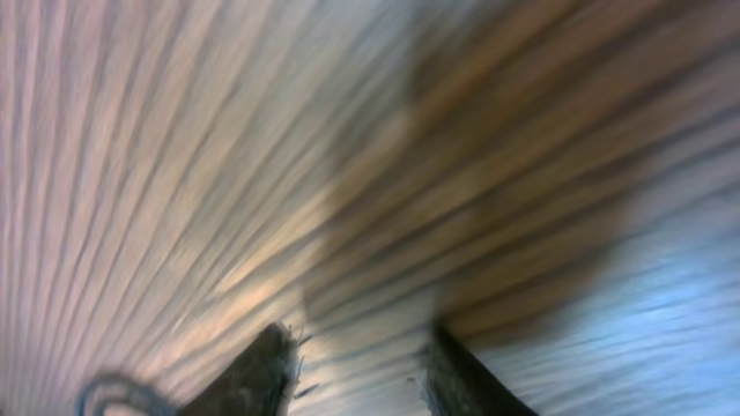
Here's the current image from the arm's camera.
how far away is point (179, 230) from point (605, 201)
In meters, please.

roughly 0.114 meters

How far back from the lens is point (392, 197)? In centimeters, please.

About 8.5 centimeters.

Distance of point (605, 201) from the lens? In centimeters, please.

Roughly 6.9 centimeters.

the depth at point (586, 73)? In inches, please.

About 2.5 inches.

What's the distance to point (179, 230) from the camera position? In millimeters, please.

Roughly 117 millimeters.

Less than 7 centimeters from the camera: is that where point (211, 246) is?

No

